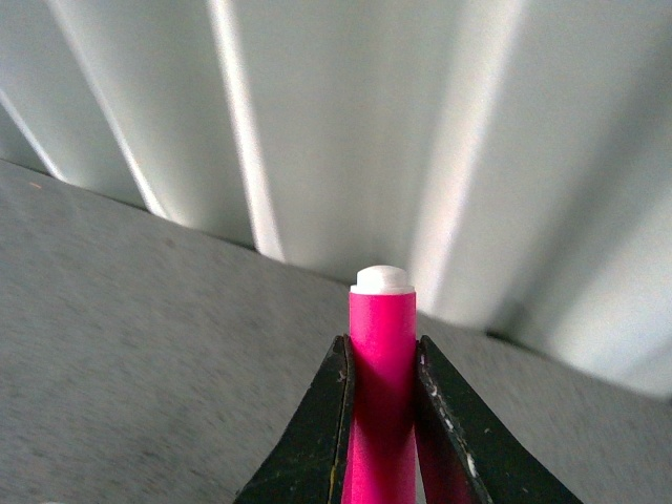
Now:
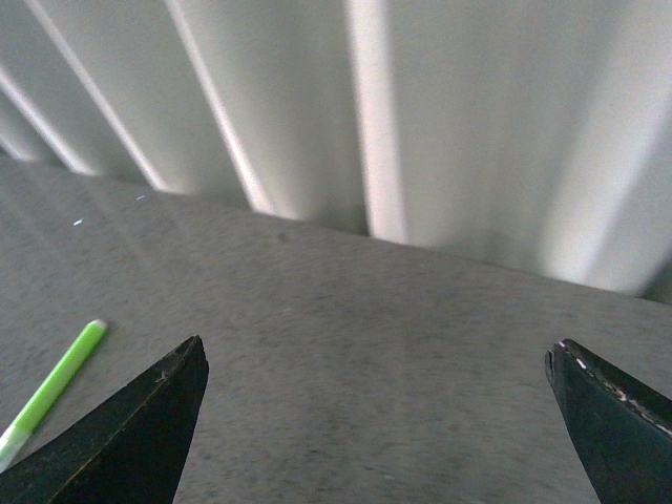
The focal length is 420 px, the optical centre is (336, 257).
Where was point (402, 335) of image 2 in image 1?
[261, 347]
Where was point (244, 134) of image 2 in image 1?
[133, 140]
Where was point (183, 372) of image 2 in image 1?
on the gripper
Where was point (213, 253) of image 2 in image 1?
[98, 251]
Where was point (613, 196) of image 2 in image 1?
[445, 241]
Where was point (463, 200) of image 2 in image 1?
[337, 226]
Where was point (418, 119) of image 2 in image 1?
[282, 150]
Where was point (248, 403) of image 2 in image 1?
[99, 402]
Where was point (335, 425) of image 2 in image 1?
[178, 429]
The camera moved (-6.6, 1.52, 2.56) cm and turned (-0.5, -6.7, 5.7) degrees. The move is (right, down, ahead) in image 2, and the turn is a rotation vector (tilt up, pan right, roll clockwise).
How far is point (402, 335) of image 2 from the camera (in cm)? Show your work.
Match in image 1: (261, 347)
Lens distortion: small
Without the rotation = (261, 347) rotated by (0.5, 6.7, -5.7) degrees = (320, 347)
Parallax in x = 320 − 402 = -82 px
Pixels from centre = 320 − 336 = -16 px
Depth = (focal length × move right − pixels from centre × move ahead) ÷ parallax = (420 × (-6.6) − (-16) × 2.56) ÷ (-82) = (-2772 − (-40.96)) ÷ (-82) = -2731.04 ÷ (-82) = 33.3 cm
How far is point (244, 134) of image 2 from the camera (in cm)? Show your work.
Match in image 1: (133, 140)
Lens distortion: small
Without the rotation = (133, 140) rotated by (0.5, 6.7, -5.7) degrees = (180, 159)
Parallax in x = 180 − 244 = -64 px
Pixels from centre = 180 − 336 = -156 px
Depth = (focal length × move right − pixels from centre × move ahead) ÷ parallax = (420 × (-6.6) − (-156) × 2.56) ÷ (-64) = (-2772 − (-399.36)) ÷ (-64) = -2372.64 ÷ (-64) = 37.1 cm
